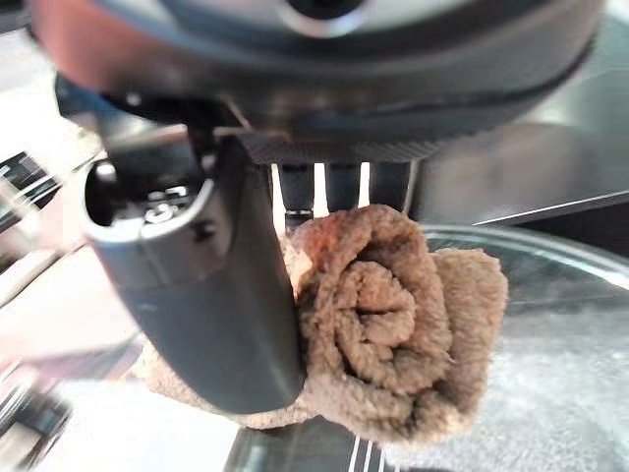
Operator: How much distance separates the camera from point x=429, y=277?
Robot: Roughly 77 millimeters.
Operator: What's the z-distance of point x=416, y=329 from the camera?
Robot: Roughly 77 millimeters.
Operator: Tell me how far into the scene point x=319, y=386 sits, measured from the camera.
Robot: Roughly 77 millimeters.
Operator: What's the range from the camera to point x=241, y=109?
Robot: Roughly 53 millimeters.
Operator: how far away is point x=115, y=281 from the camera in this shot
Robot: Roughly 55 millimeters.
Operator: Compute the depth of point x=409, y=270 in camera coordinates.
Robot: Roughly 77 millimeters.
